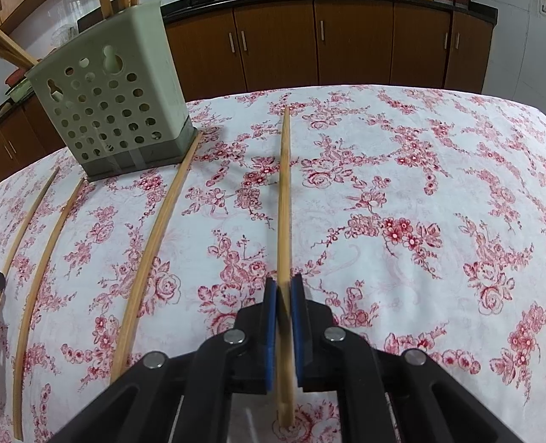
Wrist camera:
Operator: Say the depth of pixel (x=161, y=344). Roughly is fine.
Robot: Measured from the camera, pixel (x=161, y=344) is 116 mm away.
Operator: does pixel (x=104, y=210) sit further than 300 mm away from the lens
Yes or no?
Robot: No
Operator: Which one is less deep in the scene, pixel (x=128, y=257) or pixel (x=329, y=327)?
Robot: Comparing pixel (x=128, y=257) and pixel (x=329, y=327), the smaller distance from the camera belongs to pixel (x=329, y=327).
Operator: Tell me if pixel (x=172, y=354) is farther away than pixel (x=360, y=266). Yes or no?
Robot: No
Operator: Pixel (x=449, y=306) — depth? Roughly is fine.
Robot: From where the picture was taken, pixel (x=449, y=306) is about 108 mm away.
